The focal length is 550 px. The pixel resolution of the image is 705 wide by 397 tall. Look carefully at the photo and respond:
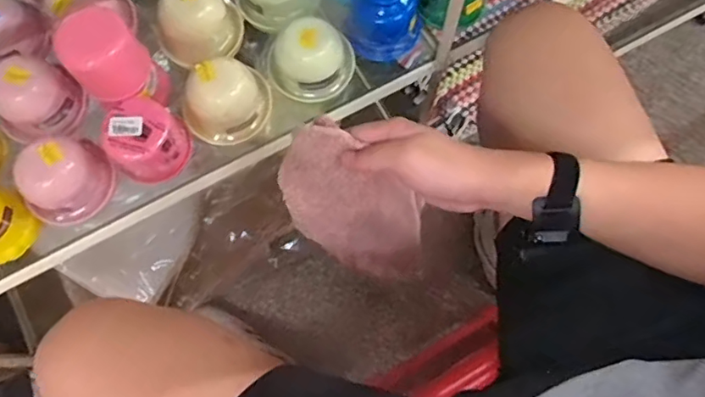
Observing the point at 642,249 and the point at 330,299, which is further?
the point at 330,299

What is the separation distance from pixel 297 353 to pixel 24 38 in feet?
2.14

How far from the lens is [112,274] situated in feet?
2.69

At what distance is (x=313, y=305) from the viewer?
1022 mm

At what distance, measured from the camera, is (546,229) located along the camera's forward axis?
1.460ft

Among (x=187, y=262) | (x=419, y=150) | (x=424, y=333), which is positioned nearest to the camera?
(x=419, y=150)

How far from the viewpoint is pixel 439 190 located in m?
0.44

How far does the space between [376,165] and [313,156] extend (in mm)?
66

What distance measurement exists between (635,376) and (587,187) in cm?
14.8

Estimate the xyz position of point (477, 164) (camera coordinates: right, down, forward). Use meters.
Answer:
(0.098, -0.027, 0.430)

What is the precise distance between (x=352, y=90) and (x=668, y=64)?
2.251ft

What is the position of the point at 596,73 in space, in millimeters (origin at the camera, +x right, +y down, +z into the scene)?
(240, -123, 540)

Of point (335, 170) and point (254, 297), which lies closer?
point (335, 170)

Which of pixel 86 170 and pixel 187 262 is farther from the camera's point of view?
pixel 187 262

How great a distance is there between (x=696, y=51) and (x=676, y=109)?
136 mm

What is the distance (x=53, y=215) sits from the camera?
564mm

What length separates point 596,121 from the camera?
1.741 feet

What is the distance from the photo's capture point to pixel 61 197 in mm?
540

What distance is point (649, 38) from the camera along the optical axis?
113.9 centimetres

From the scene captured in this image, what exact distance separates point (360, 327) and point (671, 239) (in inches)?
26.16

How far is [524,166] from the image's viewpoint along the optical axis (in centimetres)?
43.7

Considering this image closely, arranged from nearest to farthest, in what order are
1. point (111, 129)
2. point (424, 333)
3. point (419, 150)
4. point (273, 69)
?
1. point (419, 150)
2. point (111, 129)
3. point (273, 69)
4. point (424, 333)

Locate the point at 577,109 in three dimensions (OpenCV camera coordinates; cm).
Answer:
(21.8, -8.6, 53.3)
